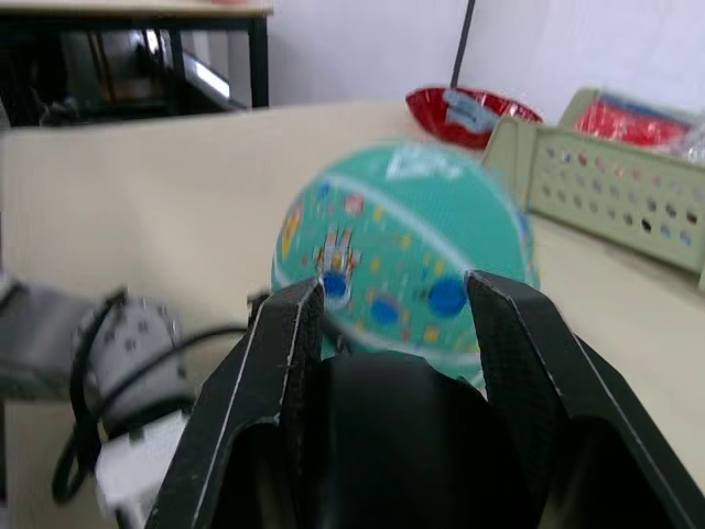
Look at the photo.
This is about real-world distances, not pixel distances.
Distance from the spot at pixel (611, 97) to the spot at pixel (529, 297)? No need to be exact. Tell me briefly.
That's roughly 704 mm.
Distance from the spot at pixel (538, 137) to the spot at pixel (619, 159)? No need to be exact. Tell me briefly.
That's roughly 88 mm.
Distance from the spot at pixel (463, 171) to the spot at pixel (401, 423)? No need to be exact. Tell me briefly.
That's roughly 194 mm.
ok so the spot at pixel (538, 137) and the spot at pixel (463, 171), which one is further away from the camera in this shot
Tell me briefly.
It would be the spot at pixel (538, 137).
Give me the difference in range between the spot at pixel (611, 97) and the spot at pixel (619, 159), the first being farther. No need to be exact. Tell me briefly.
About 186 mm.
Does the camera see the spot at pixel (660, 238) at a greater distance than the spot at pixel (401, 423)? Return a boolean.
true
